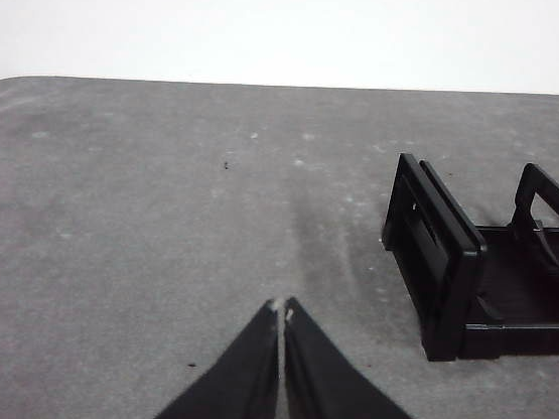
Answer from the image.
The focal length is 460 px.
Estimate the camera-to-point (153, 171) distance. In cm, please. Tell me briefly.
It's roughly 45.0 centimetres from the lens.
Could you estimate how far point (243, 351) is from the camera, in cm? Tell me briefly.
9.3 centimetres.
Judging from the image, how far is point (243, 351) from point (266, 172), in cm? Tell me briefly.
Roughly 37.1 centimetres.
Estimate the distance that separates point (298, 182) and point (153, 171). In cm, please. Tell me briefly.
About 14.3 centimetres, straight-line.
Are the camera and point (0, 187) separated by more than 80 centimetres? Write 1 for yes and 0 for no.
0
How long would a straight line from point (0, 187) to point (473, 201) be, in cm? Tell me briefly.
roughly 43.0 centimetres
